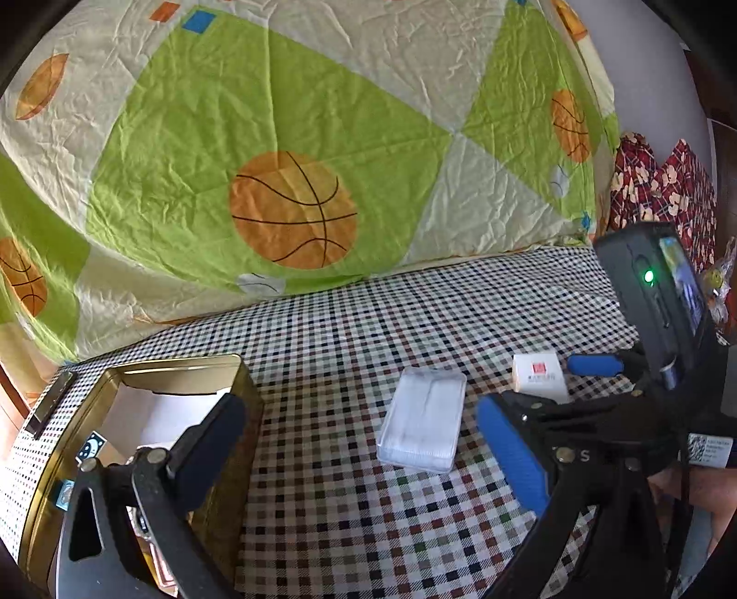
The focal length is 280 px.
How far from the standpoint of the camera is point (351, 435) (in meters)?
0.197

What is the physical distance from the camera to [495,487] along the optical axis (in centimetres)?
14.0

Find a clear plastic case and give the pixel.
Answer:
(424, 417)

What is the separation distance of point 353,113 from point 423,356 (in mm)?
291

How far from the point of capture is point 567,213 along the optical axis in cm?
42.0

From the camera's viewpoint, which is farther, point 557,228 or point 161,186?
point 557,228

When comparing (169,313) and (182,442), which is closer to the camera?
(182,442)

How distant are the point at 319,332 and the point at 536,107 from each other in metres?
0.516

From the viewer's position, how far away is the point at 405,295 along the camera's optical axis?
36.6 centimetres

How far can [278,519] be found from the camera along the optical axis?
13.9 cm

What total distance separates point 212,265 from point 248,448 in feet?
0.805

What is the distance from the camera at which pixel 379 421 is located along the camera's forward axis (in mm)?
205

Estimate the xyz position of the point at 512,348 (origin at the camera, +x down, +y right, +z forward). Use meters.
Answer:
(0.033, 0.151, 0.249)

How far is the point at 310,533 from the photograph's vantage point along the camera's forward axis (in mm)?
131

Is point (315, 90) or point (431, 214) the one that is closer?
point (315, 90)

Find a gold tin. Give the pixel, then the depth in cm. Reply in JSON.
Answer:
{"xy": [243, 383], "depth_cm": 19.7}

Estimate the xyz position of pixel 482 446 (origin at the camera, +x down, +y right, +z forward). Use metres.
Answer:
(0.092, 0.086, 0.170)

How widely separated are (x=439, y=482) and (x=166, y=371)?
0.249 metres

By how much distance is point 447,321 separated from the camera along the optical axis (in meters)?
0.307

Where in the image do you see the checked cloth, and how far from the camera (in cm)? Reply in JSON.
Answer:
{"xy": [368, 323], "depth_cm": 32.5}
